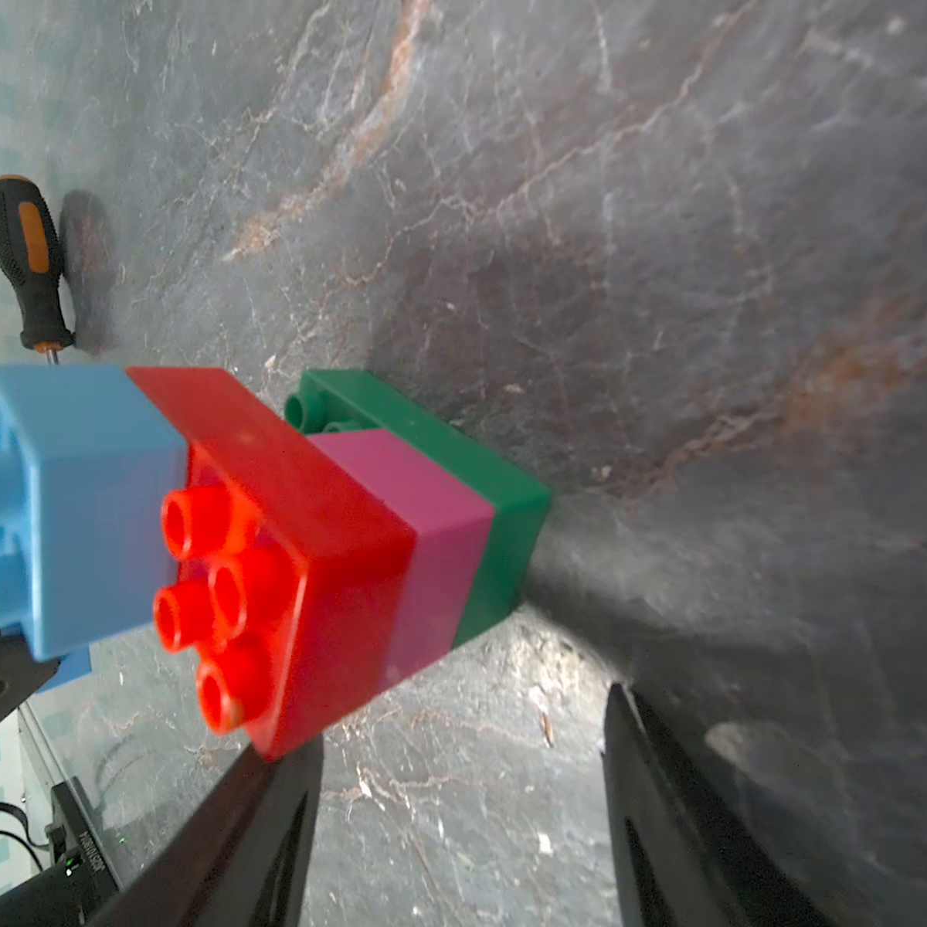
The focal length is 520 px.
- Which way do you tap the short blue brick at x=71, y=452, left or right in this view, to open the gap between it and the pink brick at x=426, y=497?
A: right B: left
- B
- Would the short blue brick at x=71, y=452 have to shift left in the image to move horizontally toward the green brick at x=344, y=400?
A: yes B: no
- B
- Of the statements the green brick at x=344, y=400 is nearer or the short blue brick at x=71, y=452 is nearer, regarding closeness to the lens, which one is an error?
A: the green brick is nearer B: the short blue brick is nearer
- A
